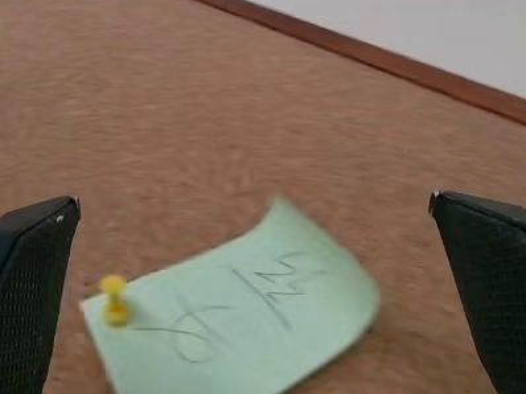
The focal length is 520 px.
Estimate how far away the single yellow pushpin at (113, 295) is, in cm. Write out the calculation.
True span ≈ 1.4 cm
Edge pixels: (112, 274), (115, 325)
Span in the image = √((115 - 112)² + (325 - 274)²) = 51 px
Depth = focal length · true span / span in the image = 520 · 1.4 / 51 = 14.3 cm
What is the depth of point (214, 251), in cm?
16.2
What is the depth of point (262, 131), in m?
0.211
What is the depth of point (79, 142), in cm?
20.4
